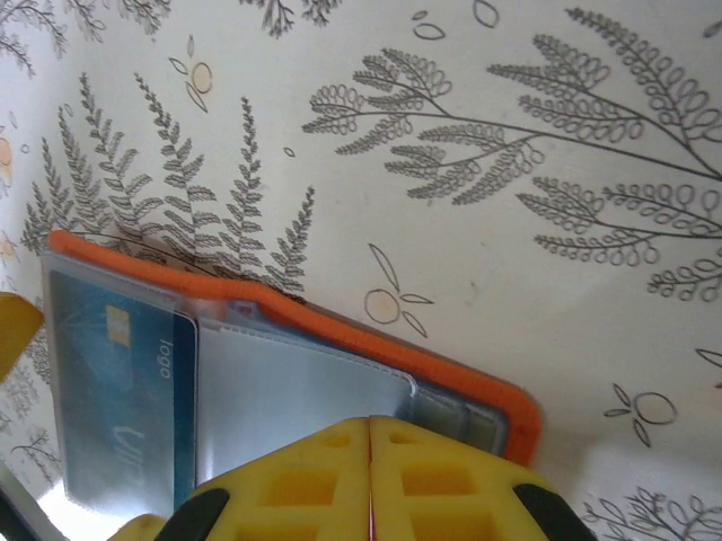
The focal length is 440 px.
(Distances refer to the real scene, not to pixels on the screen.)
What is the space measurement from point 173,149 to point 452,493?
11.0 cm

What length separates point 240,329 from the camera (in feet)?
0.343

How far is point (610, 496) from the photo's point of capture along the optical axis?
0.078 meters

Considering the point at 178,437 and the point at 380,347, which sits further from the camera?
the point at 178,437

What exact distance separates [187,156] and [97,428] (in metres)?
0.090

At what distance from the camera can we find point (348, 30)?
0.087 metres

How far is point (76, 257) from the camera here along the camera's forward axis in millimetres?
124

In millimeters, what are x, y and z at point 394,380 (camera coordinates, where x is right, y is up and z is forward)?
(6, -23, 90)

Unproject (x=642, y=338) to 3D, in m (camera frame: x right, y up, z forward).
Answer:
(0.045, -0.011, 0.071)

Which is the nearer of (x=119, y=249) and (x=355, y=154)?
(x=355, y=154)

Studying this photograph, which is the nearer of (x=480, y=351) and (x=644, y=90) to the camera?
(x=644, y=90)

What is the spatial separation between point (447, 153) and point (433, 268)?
0.022m

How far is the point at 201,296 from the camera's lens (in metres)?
0.113

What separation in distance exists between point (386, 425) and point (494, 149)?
2.15 inches

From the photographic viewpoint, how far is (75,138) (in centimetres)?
14.8

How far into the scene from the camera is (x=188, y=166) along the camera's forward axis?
120mm

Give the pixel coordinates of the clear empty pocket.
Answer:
[304,393]

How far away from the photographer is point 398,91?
8.4 centimetres
